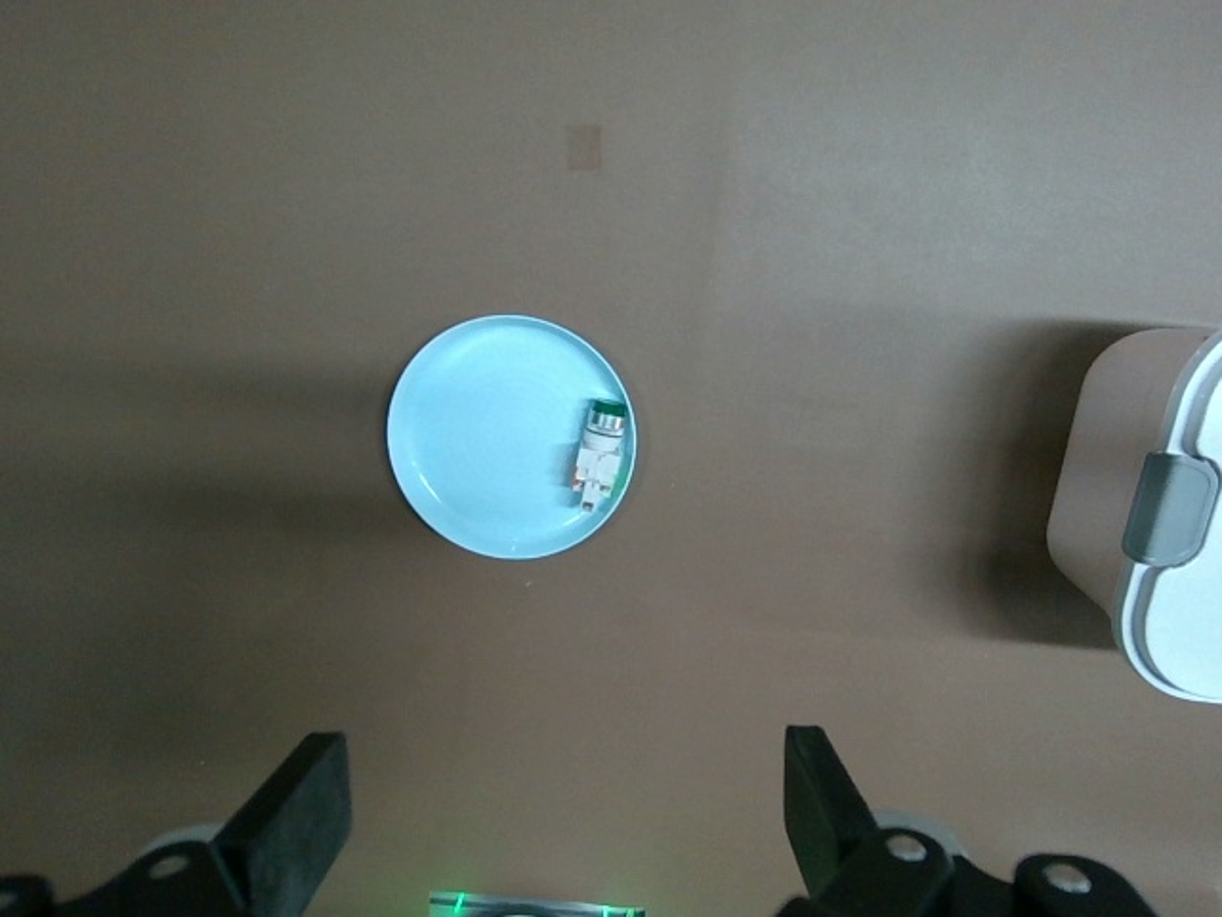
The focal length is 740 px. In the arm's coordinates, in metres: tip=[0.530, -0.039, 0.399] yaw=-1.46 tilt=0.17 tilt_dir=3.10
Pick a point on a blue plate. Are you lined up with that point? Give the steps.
Blue plate: at (495, 432)
Spot straight below the gripper: (616, 415)
Gap right in the image ≈ -0.093 m
Gap up in the image ≈ -0.016 m
Image right, in the arm's axes = (cos(yaw), sin(yaw)) = (cos(-1.46), sin(-1.46)) = (0.111, -0.994)
Image up, in the arm's axes = (-sin(yaw), cos(yaw)) = (0.994, 0.111)
Move = gap right · image right + gap up · image up = -0.093 · (0.111, -0.994) + (-0.016) · (0.994, 0.111) = (-0.026, 0.091) m
Goal = tip + move = (0.530, -0.039) + (-0.026, 0.091) = (0.504, 0.052) m
Distance to move = √((-0.026)² + 0.091²) = 0.095 m
Lined up (within 0.02 m)? 0.095 ≥ 0.02, so no
